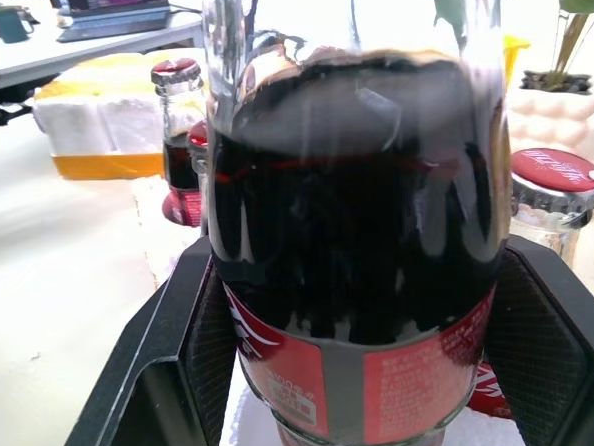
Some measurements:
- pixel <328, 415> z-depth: 2.6 inches
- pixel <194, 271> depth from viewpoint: 2.8 inches
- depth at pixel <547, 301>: 2.5 inches
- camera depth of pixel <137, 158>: 17.7 inches
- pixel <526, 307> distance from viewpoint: 2.7 inches
